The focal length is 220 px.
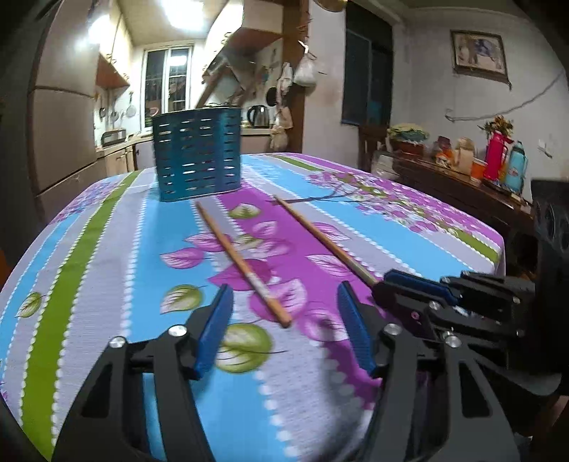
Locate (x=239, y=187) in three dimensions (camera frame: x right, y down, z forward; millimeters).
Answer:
(-79, -82, 363)

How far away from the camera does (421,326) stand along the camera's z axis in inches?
3.95

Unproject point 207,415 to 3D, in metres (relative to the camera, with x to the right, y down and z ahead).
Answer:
(-0.037, 0.085, 0.071)

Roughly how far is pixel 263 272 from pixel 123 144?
233.4 cm

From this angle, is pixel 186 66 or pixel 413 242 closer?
pixel 413 242

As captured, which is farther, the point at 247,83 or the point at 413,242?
the point at 247,83

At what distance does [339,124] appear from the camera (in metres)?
1.526

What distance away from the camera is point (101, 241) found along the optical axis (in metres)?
0.197

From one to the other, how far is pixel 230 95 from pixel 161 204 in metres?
2.530

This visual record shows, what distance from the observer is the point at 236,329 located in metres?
0.121

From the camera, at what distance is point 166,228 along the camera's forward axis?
23.1 centimetres

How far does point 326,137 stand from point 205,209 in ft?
4.870

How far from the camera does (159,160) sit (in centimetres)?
28.5

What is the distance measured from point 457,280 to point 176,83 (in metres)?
3.769

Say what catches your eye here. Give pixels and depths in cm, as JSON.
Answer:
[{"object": "dark sideboard", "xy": [455, 185], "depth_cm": 69.0}, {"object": "blue slotted utensil holder", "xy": [197, 155], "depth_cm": 30.0}]

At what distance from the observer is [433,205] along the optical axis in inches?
13.62

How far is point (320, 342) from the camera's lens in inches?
4.54

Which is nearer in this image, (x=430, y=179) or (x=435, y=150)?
(x=430, y=179)
